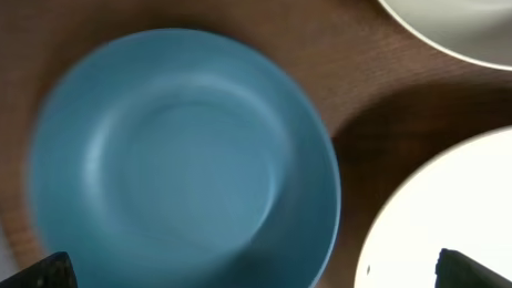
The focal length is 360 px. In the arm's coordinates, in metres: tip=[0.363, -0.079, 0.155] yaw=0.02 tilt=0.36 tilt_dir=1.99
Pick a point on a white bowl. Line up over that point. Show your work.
White bowl: at (500, 1)
Spot straight below the gripper: (281, 169)
Offset right in the image ~ 0.135 m
Offset up in the image ~ 0.109 m
Image right, in the arm's axes = (cos(yaw), sin(yaw)) = (cos(0.02), sin(0.02)) = (1.000, 0.020)
Image up, in the arm's axes = (-sin(yaw), cos(yaw)) = (-0.020, 1.000)
Move = offset right * image right + offset up * image up = 0.135 * (1.000, 0.020) + 0.109 * (-0.020, 1.000) = (0.133, 0.112) m
Goal = tip + move = (0.363, -0.079) + (0.133, 0.112) = (0.496, 0.033) m
Distance to move = sqrt(0.133**2 + 0.112**2) = 0.174 m
Lined up before moving (within 0.02 m)? 0.174 >= 0.02, so no
